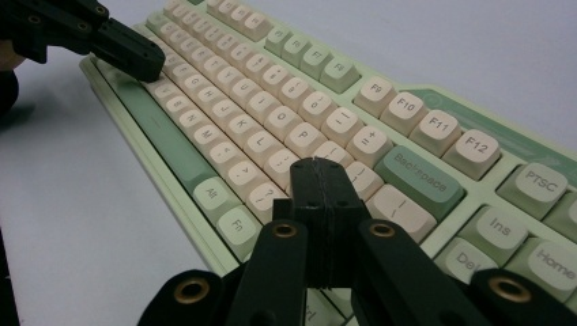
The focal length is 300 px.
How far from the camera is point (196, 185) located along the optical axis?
0.155m

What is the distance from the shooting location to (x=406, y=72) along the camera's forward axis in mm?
218

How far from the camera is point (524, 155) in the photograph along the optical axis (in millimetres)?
133

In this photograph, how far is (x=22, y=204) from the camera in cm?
19.9

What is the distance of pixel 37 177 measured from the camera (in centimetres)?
21.2

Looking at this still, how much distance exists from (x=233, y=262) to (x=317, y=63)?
124 millimetres

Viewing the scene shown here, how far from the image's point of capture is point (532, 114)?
180mm

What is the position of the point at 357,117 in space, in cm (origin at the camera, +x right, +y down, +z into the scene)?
(3.6, -2.3, 15.3)

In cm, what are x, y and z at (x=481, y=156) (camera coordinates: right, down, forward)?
(8.4, -0.3, 12.8)

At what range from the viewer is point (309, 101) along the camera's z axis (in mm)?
167

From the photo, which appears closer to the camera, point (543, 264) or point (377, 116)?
point (543, 264)

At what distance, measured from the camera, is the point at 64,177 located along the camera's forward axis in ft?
0.682

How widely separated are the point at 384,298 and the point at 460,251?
0.252ft

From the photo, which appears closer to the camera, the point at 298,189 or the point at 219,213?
the point at 298,189

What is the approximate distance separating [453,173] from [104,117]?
253 millimetres

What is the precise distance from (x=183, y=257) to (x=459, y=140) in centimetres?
15.0

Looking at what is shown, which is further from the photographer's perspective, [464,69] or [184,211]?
[464,69]

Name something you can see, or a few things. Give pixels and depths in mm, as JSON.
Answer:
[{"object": "keyboard", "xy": [225, 122], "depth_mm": 175}, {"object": "green Backspace key", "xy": [418, 179], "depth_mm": 129}]
